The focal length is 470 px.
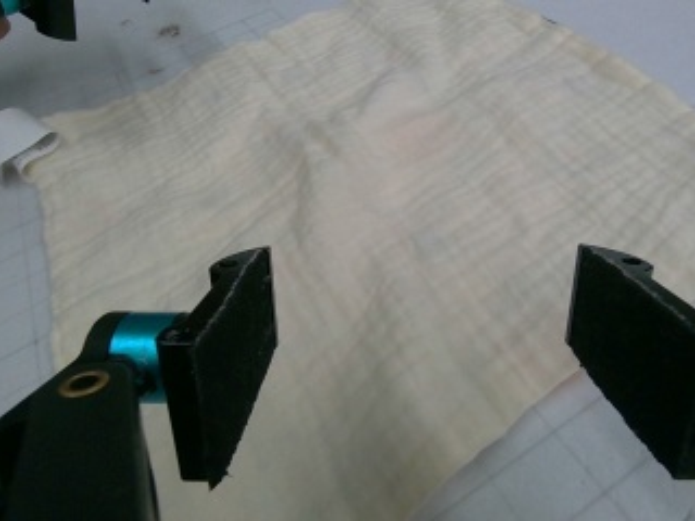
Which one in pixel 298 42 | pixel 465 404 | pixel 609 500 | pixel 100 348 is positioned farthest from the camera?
pixel 298 42

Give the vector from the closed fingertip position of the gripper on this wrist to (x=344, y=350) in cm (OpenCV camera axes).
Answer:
(-1.6, 2.5, 5.5)

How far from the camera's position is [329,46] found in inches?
11.83

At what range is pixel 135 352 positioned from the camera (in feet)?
0.251

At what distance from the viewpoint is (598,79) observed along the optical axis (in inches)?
9.16

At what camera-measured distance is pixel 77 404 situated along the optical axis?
0.206 feet

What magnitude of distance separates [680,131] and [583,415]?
0.472ft

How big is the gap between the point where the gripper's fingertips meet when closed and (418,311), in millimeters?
61

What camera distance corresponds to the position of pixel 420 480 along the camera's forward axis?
136mm

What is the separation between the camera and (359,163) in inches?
8.91

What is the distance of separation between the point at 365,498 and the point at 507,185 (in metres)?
0.135

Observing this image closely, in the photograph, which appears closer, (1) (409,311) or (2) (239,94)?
(1) (409,311)

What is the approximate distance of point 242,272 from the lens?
93 millimetres

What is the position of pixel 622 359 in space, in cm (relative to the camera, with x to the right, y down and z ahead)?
(4.9, 1.8, 8.2)

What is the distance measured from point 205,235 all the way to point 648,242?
182 mm

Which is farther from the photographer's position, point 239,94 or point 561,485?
point 239,94

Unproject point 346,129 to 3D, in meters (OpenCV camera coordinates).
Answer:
(0.000, -0.068, 0.245)

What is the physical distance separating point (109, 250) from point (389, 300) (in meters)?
0.134

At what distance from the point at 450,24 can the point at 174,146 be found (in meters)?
0.182

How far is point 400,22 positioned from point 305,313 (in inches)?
8.67

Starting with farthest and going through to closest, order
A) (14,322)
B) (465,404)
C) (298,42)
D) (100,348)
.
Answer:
(298,42) > (14,322) > (465,404) > (100,348)

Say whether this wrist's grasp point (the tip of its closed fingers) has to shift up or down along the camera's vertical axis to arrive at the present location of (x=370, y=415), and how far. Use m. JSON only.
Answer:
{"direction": "down", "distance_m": 0.043}

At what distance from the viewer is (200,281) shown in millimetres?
200

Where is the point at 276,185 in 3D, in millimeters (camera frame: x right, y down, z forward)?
(-33, -36, 227)

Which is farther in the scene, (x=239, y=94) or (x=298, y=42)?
(x=298, y=42)

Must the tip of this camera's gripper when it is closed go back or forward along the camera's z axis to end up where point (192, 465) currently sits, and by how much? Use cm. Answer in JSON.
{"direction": "back", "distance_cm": 3.8}

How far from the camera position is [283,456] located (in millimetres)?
149
